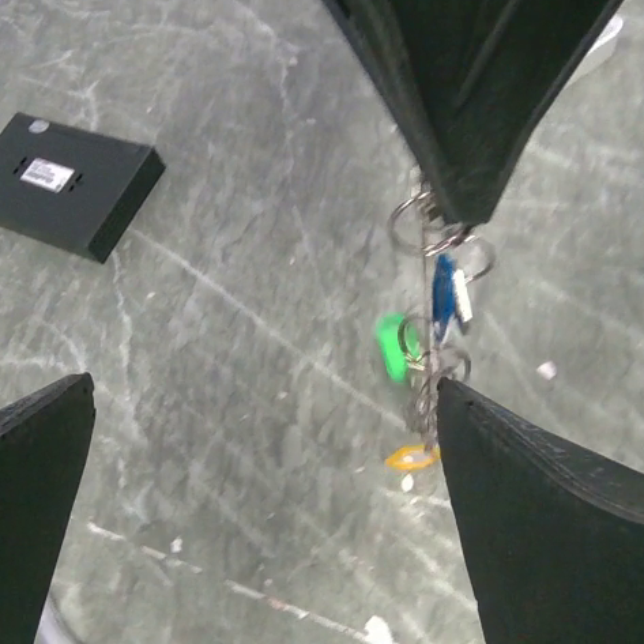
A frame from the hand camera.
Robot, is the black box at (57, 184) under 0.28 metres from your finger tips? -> No
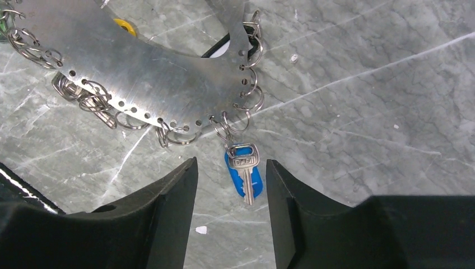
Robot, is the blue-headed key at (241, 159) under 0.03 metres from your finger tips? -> No
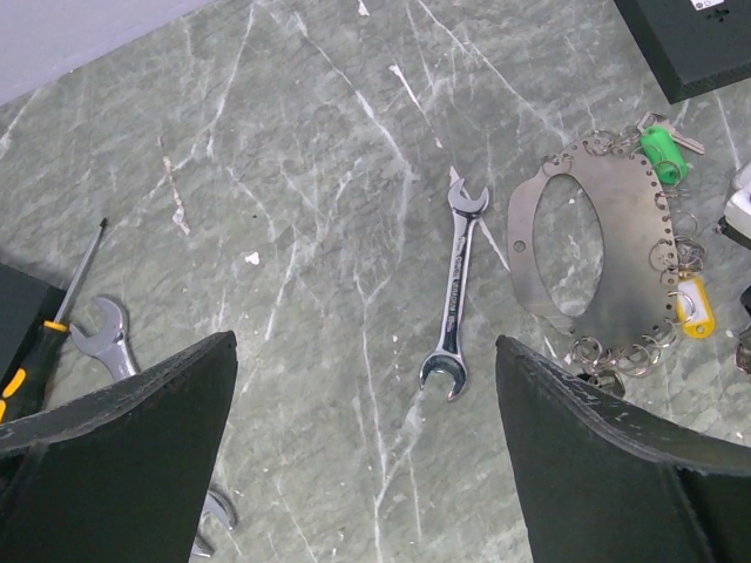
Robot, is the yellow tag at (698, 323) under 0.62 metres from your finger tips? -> Yes
